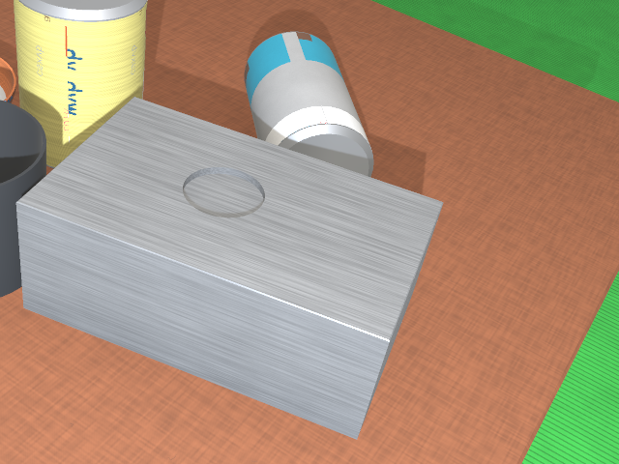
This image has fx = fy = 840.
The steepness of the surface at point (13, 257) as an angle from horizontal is 88°.
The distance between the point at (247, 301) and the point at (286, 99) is 18.1 centimetres.
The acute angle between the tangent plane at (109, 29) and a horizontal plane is 90°.
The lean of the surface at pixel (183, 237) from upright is 90°.
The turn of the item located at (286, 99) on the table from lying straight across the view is 80°.
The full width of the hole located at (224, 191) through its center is 4.1 centimetres.
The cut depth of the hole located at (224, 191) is 0.4 centimetres.
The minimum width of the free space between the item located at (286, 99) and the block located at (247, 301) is 2.5 centimetres.
